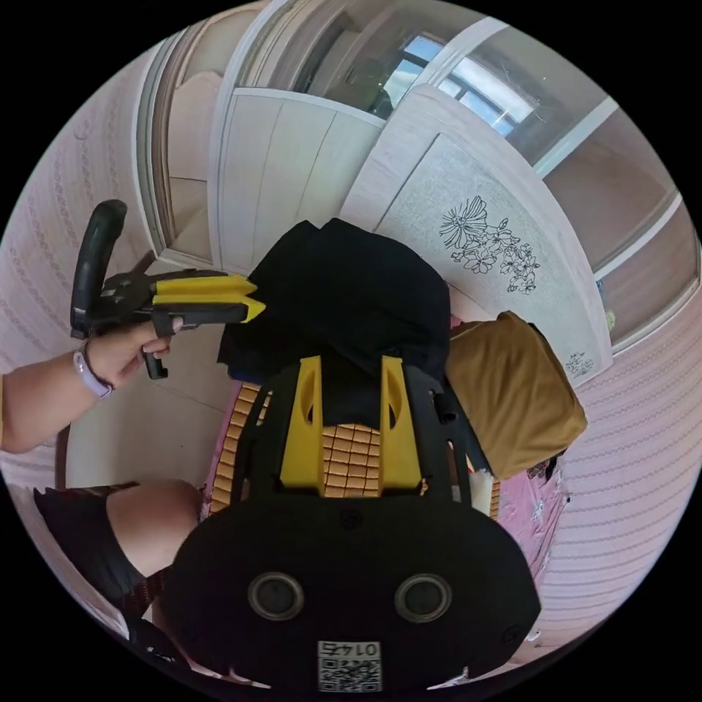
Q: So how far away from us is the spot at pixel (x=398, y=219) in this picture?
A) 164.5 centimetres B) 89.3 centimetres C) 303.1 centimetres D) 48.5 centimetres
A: D
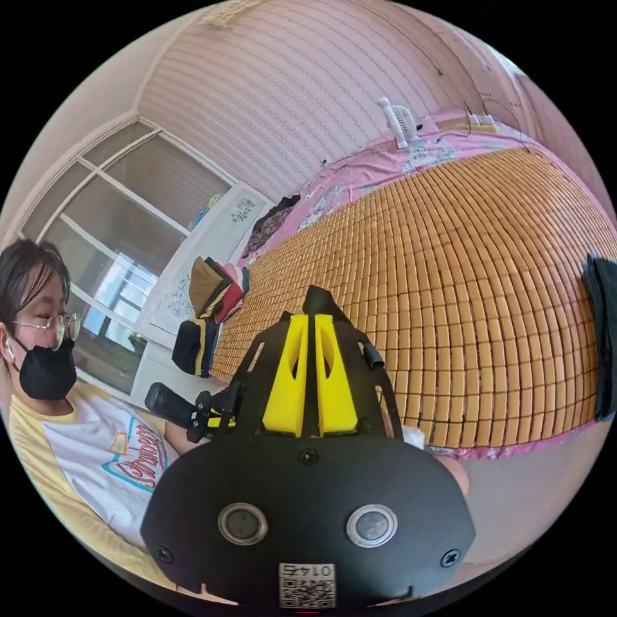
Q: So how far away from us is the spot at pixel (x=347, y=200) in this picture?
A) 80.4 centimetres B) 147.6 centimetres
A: A
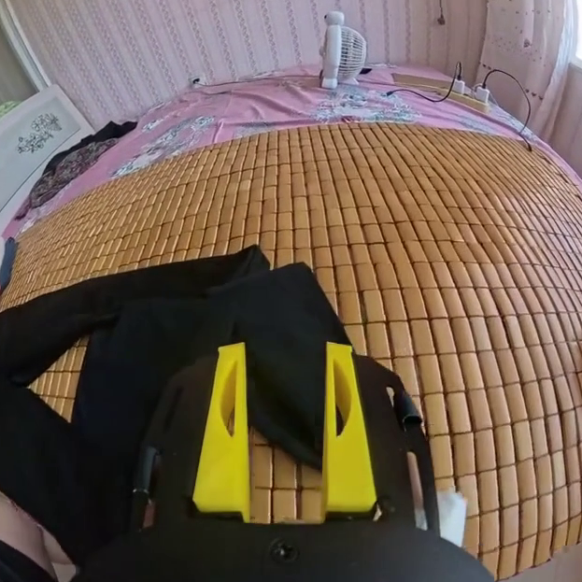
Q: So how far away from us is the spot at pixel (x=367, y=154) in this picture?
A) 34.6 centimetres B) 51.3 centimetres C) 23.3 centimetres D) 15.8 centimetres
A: B
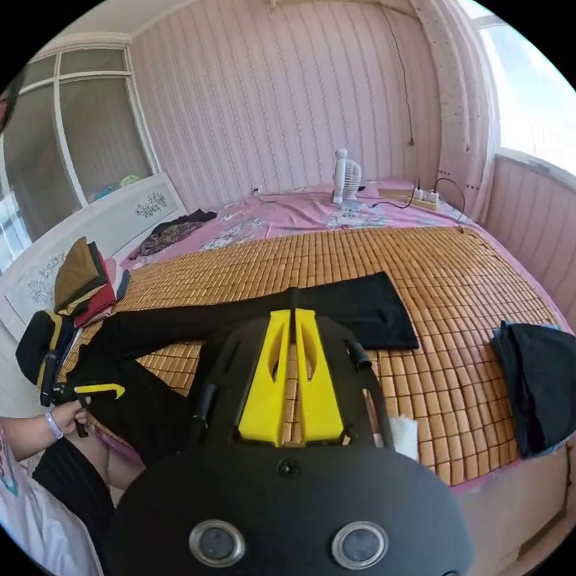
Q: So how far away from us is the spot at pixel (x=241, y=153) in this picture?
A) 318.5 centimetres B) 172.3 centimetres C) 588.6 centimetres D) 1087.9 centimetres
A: B
